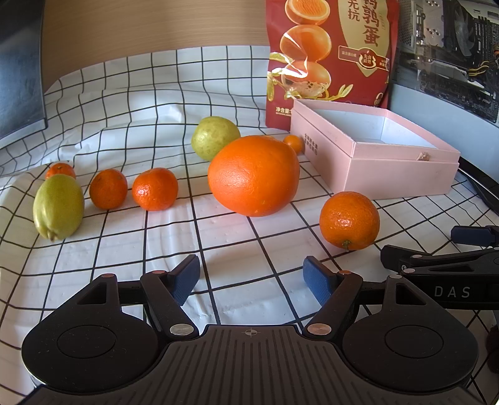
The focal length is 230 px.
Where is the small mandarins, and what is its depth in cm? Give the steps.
Location: (155, 189)
Edge pixels: (151, 168), (158, 211)
Size in the image = sqrt((158 - 151)**2 + (211 - 168)**2) = 44 px
Real size ~ 4.1 cm
Depth = focal length * real size / size in the image = 230 * 4.1 / 44 = 21.4 cm
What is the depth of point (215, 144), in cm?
27.3
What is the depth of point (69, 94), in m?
0.302
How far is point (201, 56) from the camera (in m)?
0.359
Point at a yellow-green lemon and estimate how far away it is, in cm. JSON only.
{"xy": [58, 206], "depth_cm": 15.2}
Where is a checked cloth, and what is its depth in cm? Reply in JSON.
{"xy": [131, 268], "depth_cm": 16.0}
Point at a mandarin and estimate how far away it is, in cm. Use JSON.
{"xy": [349, 220], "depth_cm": 15.1}
